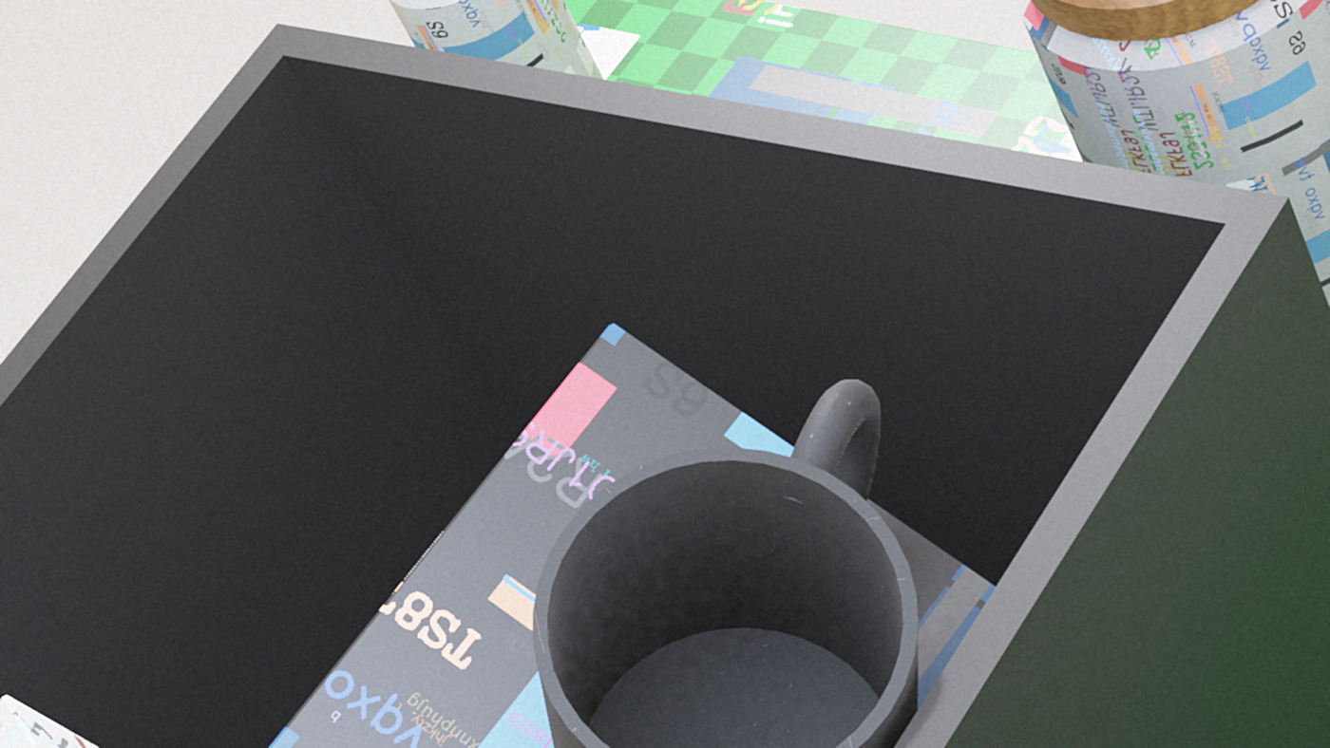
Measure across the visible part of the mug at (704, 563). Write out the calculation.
True size ≈ 7.3 cm
Edge pixels: (544, 563), (907, 563)
Apparent size = 907 − 544 = 363 px
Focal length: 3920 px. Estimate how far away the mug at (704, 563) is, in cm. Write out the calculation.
Depth = focal length × true size ÷ apparent size = 3920 × 7.3 ÷ 363 = 78.8 cm
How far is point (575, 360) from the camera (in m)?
1.05
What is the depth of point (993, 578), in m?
1.01
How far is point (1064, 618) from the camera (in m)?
0.79
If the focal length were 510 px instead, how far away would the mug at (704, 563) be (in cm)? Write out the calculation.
Depth = focal length × true size ÷ apparent size = 510 × 7.3 ÷ 363 = 10.3 cm
